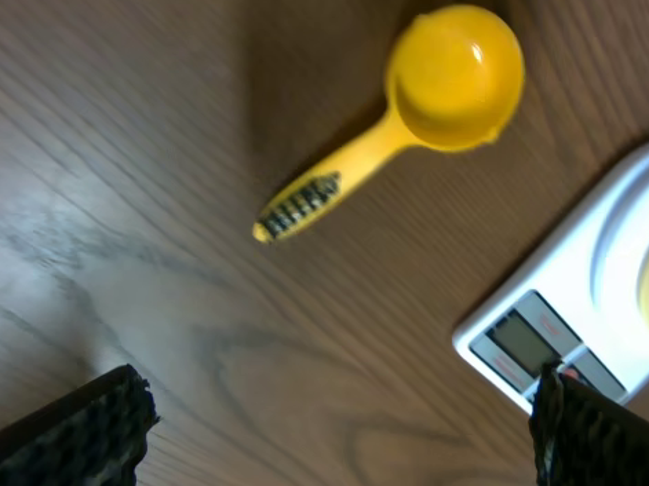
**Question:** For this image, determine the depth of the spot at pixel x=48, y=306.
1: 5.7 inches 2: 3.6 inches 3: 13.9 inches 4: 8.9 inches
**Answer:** 4

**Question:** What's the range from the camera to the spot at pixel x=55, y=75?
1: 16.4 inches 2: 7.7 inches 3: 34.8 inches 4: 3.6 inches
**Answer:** 2

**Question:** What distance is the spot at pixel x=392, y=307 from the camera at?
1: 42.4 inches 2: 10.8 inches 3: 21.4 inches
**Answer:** 2

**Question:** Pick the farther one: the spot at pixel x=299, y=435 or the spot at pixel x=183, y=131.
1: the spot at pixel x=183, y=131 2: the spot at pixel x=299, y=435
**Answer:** 2

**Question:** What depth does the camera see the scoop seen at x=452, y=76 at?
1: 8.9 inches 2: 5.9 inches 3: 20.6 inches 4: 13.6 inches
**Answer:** 1

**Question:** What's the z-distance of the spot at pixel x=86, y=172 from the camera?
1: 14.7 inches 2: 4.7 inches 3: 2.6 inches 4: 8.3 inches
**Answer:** 4

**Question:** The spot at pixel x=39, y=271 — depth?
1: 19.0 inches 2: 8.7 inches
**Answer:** 2

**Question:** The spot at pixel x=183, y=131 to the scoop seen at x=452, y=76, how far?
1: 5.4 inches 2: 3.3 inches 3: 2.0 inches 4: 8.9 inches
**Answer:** 1

